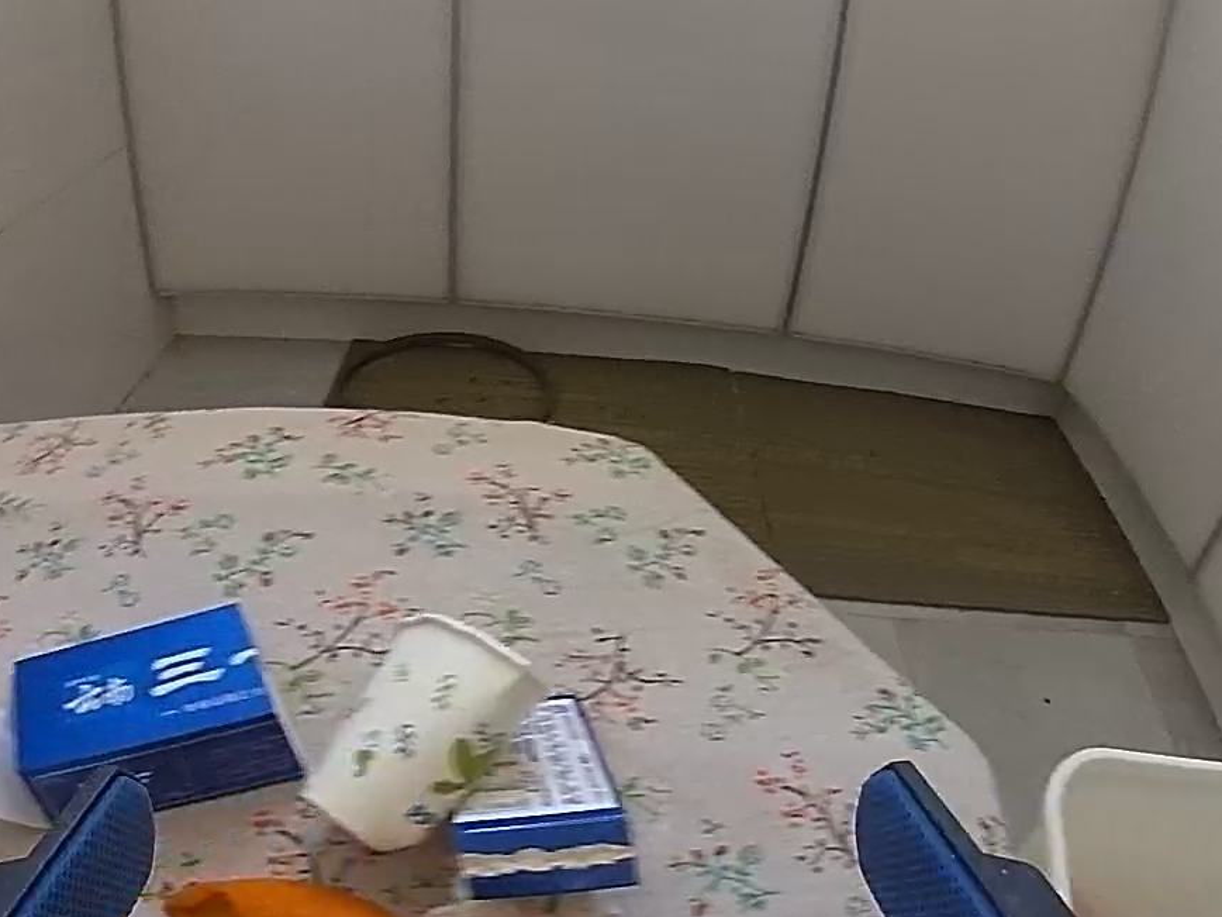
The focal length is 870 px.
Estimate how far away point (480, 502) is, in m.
0.449
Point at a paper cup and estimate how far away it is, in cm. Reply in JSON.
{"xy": [451, 693], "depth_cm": 29.0}
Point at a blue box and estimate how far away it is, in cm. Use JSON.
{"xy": [169, 699], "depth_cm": 30.6}
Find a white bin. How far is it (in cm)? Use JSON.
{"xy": [1210, 826], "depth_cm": 33.7}
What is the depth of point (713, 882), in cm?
30.3
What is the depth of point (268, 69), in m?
0.837
